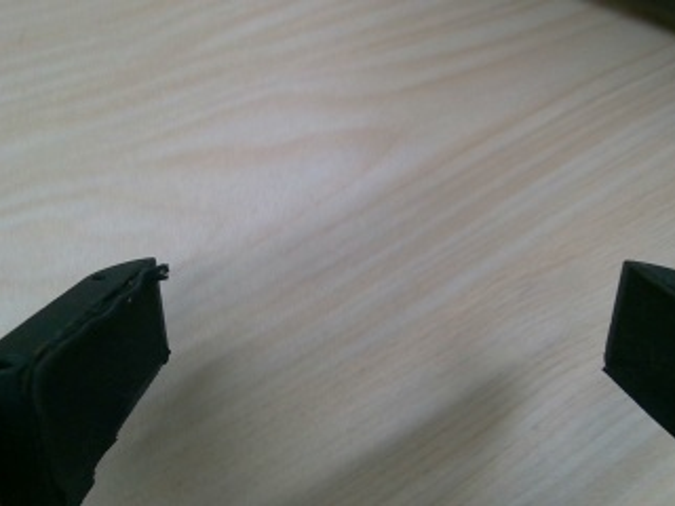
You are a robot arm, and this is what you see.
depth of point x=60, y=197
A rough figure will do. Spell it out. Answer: Twelve centimetres.
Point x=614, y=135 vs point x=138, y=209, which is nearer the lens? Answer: Point x=138, y=209.
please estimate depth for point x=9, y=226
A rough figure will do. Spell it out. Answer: Twelve centimetres.
